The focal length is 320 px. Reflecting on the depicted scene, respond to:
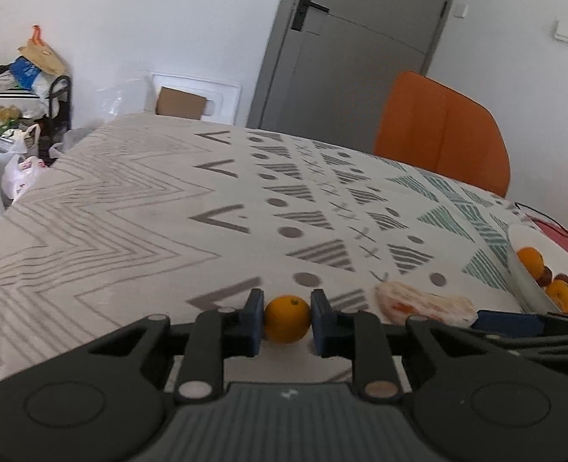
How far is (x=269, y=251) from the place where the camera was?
0.216 metres

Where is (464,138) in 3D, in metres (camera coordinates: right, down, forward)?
(0.495, -0.251, 0.743)

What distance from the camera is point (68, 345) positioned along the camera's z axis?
0.120 m

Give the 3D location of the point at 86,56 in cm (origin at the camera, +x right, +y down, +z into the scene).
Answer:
(-100.7, -87.2, 120.2)

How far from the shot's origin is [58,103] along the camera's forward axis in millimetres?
1203

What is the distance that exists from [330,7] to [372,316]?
1616 mm

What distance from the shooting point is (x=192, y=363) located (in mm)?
71

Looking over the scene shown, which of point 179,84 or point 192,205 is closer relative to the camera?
point 192,205

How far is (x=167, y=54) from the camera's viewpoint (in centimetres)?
129.8

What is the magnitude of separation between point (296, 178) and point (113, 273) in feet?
0.686

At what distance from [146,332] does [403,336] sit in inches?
3.14

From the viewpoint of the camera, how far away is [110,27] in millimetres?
1147

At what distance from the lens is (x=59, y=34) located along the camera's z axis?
3.557 feet

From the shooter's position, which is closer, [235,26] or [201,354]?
[201,354]

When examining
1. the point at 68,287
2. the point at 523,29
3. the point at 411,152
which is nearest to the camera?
the point at 68,287

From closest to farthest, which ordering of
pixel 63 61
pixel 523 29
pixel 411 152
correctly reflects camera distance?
pixel 411 152, pixel 523 29, pixel 63 61

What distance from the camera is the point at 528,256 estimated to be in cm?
26.6

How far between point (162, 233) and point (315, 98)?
4.987ft

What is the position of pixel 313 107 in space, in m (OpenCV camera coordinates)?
(0.151, -0.641, 1.564)

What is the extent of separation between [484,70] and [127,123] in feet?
4.734

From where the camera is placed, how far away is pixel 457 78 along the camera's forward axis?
1.261m

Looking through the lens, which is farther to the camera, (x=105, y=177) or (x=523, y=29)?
(x=523, y=29)

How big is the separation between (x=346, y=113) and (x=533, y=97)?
983 millimetres
